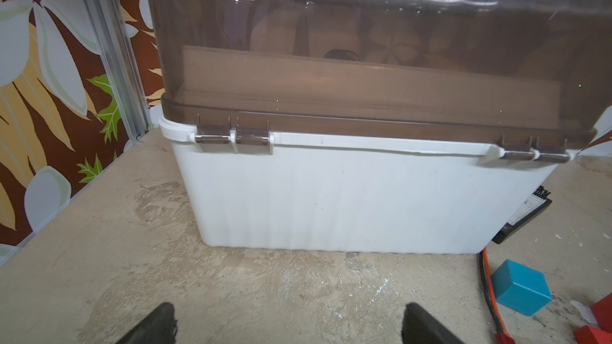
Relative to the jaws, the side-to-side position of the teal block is two hundred thirteen millimetres to the right.
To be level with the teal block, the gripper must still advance eighty-one millimetres.
